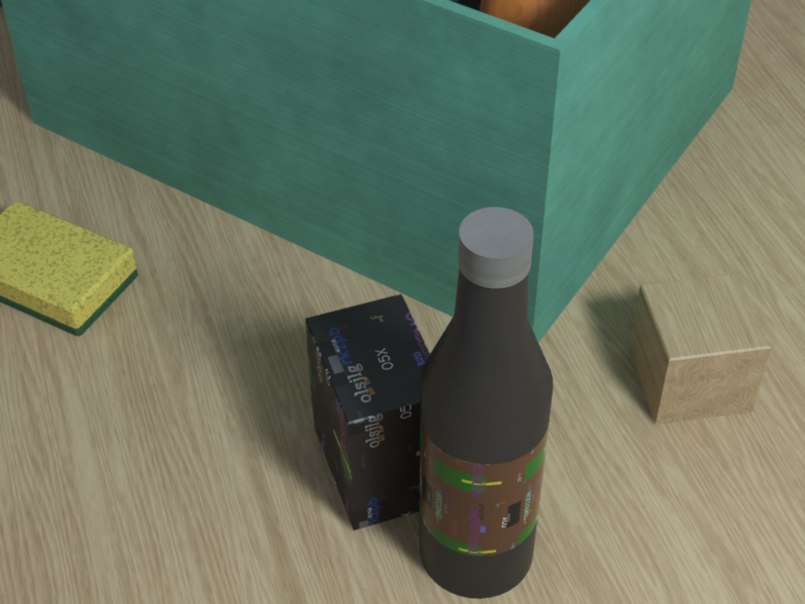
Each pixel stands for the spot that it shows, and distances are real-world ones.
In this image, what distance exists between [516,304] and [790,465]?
26.9 centimetres

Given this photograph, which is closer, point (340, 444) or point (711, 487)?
point (340, 444)

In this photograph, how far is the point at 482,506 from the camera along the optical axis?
63.6 centimetres

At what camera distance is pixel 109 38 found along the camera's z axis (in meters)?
0.845

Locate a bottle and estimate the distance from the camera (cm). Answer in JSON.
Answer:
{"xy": [484, 418], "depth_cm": 59.2}

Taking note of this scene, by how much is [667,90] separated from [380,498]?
0.318 meters

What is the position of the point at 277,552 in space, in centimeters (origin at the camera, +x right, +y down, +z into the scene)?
(-6.6, 13.2, 71.6)

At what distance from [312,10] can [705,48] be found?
28.4cm

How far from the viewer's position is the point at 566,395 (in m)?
0.788

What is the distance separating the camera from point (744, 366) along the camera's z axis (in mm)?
745

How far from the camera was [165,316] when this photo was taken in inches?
32.74

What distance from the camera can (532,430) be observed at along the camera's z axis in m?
0.606

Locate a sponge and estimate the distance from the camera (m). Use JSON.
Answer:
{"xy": [60, 268], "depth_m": 0.825}

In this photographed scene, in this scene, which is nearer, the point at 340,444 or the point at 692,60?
the point at 340,444

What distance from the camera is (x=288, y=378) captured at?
0.797 m

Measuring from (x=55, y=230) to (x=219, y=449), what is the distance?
7.54 inches

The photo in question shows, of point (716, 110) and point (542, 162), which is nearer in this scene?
point (542, 162)

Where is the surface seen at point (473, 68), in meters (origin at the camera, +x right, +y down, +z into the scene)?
(0.036, -0.118, 0.689)

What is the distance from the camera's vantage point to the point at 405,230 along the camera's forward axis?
2.632 ft
